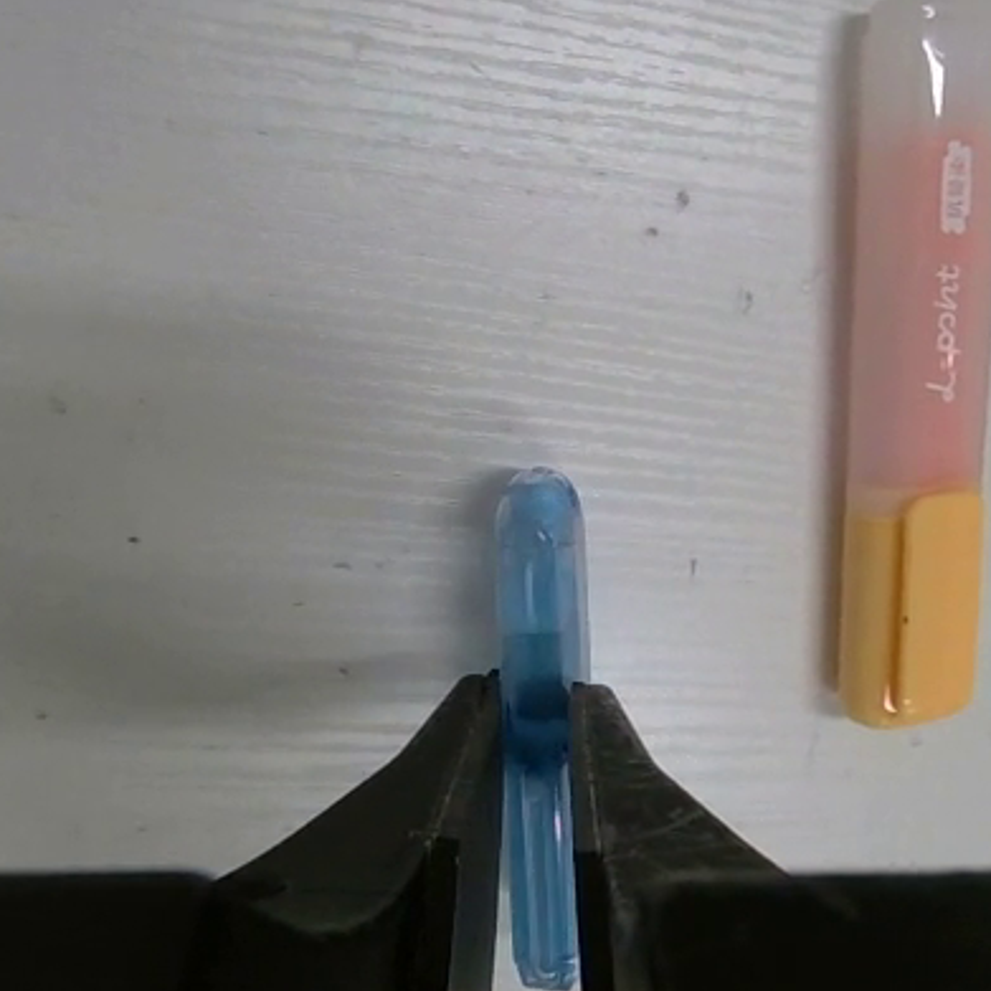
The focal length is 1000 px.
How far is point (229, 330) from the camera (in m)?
0.136
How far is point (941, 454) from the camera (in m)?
0.157
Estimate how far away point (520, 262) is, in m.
0.144
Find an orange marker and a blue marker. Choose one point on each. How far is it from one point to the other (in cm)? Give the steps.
Orange marker: at (936, 89), depth ≈ 14.3 cm
Blue marker: at (536, 525), depth ≈ 14.5 cm
Offset in the image plane ≈ 8.6 cm
Depth offset = 14.5 - 14.3 = 0.2 cm
Distance = √(offset in the image plane² + depth offset²) = √(8.6² + 0.2²) = 8.6 cm
